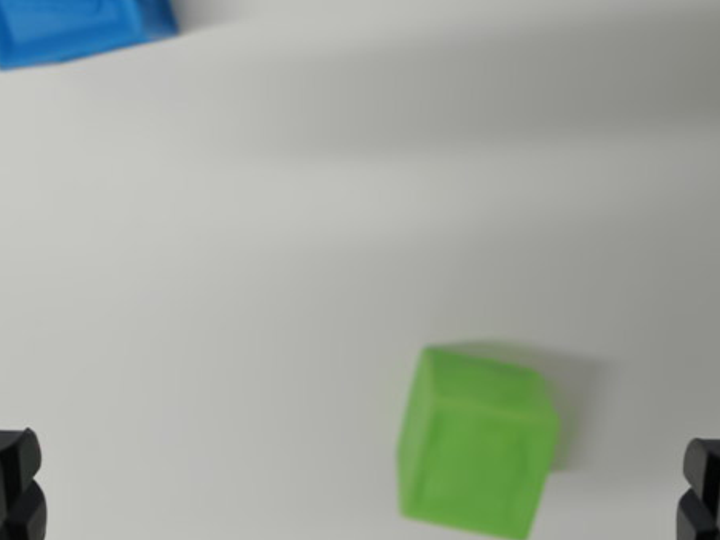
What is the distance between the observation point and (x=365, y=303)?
35.8cm

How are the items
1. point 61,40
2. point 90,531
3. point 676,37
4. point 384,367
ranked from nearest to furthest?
point 61,40 < point 676,37 < point 384,367 < point 90,531

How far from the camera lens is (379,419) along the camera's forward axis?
0.372 meters

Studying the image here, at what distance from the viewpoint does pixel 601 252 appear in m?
0.349

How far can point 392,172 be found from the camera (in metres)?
0.342

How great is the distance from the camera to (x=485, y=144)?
0.338m

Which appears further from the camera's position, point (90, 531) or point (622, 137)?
point (90, 531)

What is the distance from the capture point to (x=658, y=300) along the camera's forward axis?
0.354 metres

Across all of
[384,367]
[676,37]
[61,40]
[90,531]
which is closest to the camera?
[61,40]

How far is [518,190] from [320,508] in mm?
175

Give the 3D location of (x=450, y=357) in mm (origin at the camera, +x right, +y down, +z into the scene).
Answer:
(40, 39, 357)

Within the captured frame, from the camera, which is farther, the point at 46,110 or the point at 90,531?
the point at 90,531

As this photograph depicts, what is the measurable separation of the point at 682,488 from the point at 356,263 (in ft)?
0.610

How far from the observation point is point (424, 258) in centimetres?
35.2

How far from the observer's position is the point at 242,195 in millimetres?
346

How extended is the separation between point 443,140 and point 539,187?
0.150 feet

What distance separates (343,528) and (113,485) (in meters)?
0.109

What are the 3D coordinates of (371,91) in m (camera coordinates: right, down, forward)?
(0.005, -0.074, 0.333)

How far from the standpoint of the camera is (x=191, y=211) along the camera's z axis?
348 mm

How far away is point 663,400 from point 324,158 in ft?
0.617

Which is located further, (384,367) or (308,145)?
(384,367)

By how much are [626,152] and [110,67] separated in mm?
218

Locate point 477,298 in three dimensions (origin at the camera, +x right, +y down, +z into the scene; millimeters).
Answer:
(52, 13, 356)
